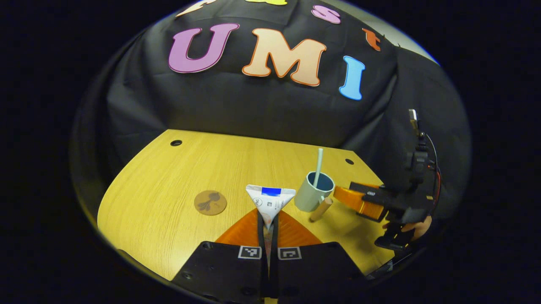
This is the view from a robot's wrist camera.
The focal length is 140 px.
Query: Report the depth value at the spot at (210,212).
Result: Roughly 262 millimeters.
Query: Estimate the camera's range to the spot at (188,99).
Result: It's 460 millimeters away.
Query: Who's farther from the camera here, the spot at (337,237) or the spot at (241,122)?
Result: I think the spot at (241,122).
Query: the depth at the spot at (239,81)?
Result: About 462 millimeters.
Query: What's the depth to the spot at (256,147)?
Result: That's 556 millimeters.
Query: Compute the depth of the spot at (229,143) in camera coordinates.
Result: Roughly 546 millimeters.
